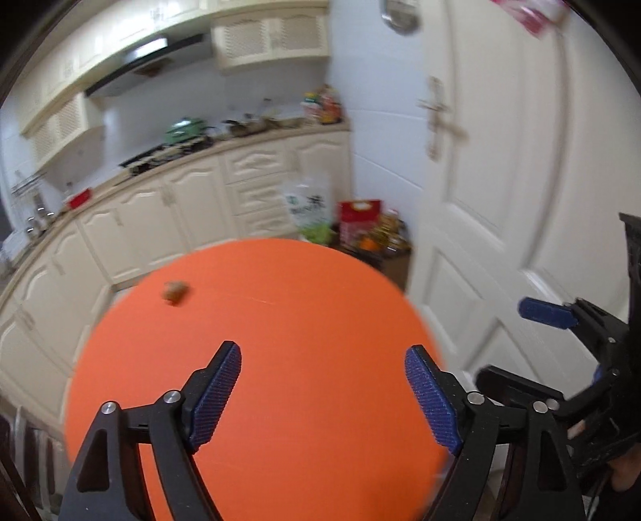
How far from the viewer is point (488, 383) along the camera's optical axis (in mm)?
103

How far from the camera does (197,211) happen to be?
1552mm

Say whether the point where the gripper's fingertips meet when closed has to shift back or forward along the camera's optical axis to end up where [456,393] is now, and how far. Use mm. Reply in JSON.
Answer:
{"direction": "back", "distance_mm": 35}

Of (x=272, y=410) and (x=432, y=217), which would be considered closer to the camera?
(x=272, y=410)

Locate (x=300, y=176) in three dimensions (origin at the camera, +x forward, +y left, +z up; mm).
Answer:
(1553, 146, 640)

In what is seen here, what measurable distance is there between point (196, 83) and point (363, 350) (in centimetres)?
223.3

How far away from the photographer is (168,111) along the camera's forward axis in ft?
4.84

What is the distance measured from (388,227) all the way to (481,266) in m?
0.72

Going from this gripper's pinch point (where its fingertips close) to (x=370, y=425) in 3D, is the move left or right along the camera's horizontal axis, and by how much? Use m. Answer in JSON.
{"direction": "right", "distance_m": 0.050}

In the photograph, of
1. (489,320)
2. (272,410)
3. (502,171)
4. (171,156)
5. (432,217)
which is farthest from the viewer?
(171,156)

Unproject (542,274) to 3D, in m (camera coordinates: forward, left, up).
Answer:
(0.329, -0.391, 0.001)

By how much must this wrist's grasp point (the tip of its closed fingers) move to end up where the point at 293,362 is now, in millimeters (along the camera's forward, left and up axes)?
(169, 36, -72)

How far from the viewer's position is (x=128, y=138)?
146.8cm

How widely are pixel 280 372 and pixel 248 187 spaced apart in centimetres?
149.3

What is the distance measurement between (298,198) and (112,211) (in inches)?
54.78

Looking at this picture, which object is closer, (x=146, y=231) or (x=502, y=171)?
(x=502, y=171)

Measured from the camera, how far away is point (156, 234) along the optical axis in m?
1.55

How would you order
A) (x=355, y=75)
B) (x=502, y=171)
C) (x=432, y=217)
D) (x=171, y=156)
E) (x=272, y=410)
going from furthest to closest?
1. (x=171, y=156)
2. (x=355, y=75)
3. (x=432, y=217)
4. (x=502, y=171)
5. (x=272, y=410)

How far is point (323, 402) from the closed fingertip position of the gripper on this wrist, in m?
0.16

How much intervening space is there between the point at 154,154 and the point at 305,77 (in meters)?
1.31

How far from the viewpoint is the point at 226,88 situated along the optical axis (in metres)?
1.51

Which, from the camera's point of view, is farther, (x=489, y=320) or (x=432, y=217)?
(x=432, y=217)

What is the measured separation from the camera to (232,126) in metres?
1.45

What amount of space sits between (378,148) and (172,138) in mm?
1360

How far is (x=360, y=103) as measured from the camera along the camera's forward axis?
1183 mm

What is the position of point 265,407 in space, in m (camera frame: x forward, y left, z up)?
(0.254, 0.065, -0.148)

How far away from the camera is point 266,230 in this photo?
1.75 m
